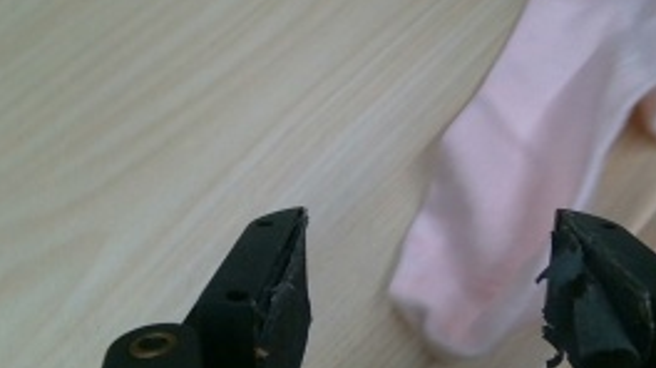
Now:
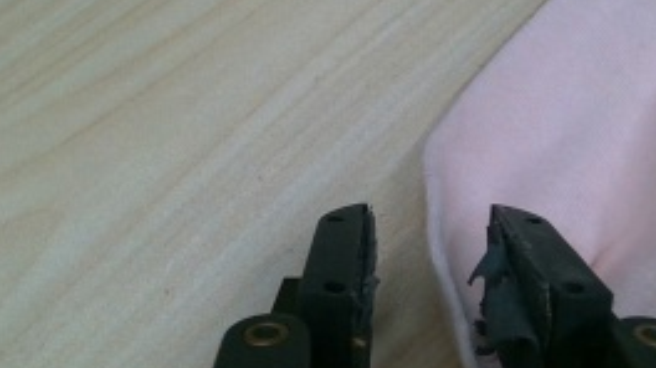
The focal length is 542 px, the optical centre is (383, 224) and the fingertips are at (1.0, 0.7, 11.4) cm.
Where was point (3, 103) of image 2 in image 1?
[56, 160]
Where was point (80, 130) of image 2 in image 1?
[117, 175]
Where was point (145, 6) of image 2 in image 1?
[160, 86]
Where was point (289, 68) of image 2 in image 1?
[266, 125]
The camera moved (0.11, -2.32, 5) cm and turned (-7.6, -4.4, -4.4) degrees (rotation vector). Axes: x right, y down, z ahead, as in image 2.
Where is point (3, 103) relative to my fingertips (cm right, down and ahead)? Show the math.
In image 1: (56, 160)
Lens distortion: small
With the camera's turn undone = (56, 160) rotated by (7.6, 4.4, 4.4) degrees = (111, 67)
Disparity in x = 111 - 3 = 108 px
Pixels from centre = 111 - 383 = -272 px
Depth = (focal length · move right - pixels from centre · move ahead) / disparity = (542 · 0.11 - (-272) · 5) / 108 = (59.62 - (-1360)) / 108 = 1419.62 / 108 = 13.1 cm
Right of the camera = (x - centre x) · depth / focal length = (3 - 383) · 13.1 / 542 = -9.2 cm
Down from the camera = (y - centre y) · depth / focal length = (103 - 224) · 13.1 / 542 = -2.9 cm
From the fingertips = (right, down, depth) - fingertips = (-9.2, -2.9, 13.1) - (1.0, 0.7, 11.4) = (-10.2, -3.6, 1.7) cm
Is that point where the fingertips would close? no
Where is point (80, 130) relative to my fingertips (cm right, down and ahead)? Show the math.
In image 1: (117, 175)
Lens distortion: small
With the camera's turn undone = (117, 175) rotated by (7.6, 4.4, 4.4) degrees = (169, 85)
Disparity in x = 169 - 80 = 89 px
Pixels from centre = 169 - 383 = -214 px
Depth = (focal length · move right - pixels from centre · move ahead) / disparity = (542 · 0.11 - (-214) · 5) / 89 = (59.62 - (-1070)) / 89 = 1129.62 / 89 = 12.7 cm
Right of the camera = (x - centre x) · depth / focal length = (80 - 383) · 12.7 / 542 = -7.1 cm
Down from the camera = (y - centre y) · depth / focal length = (130 - 224) · 12.7 / 542 = -2.2 cm
From the fingertips = (right, down, depth) - fingertips = (-7.1, -2.2, 12.7) - (1.0, 0.7, 11.4) = (-8.1, -2.9, 1.3) cm
Is that point where the fingertips would close? no
